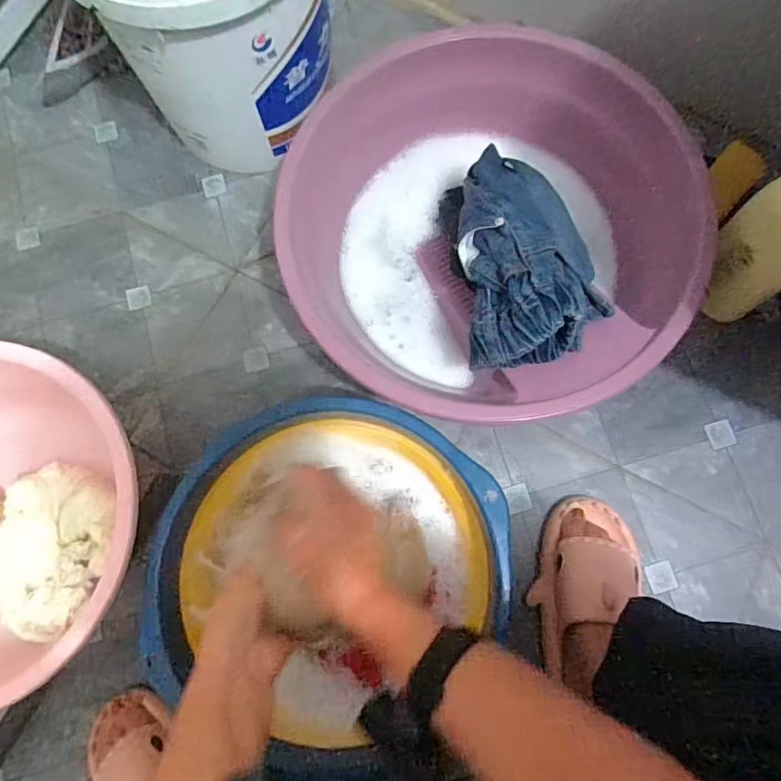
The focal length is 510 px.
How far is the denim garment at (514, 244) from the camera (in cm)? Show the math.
Edges: (492, 144), (542, 363)
Physical size ~ 24.6 cm
Apparent size = sqrt((542 - 492)**2 + (363 - 144)**2) = 225 px
Distance from the camera = focal length * physical size / apparent size = 510 * 24.6 / 225 = 55.8 cm
